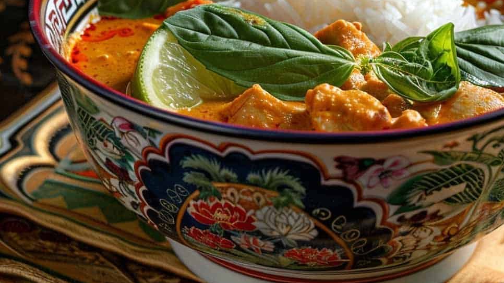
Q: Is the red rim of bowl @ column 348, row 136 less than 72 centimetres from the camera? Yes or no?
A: yes
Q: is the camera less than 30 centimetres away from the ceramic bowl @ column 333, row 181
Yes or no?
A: no
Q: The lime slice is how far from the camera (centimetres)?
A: 45.9 centimetres
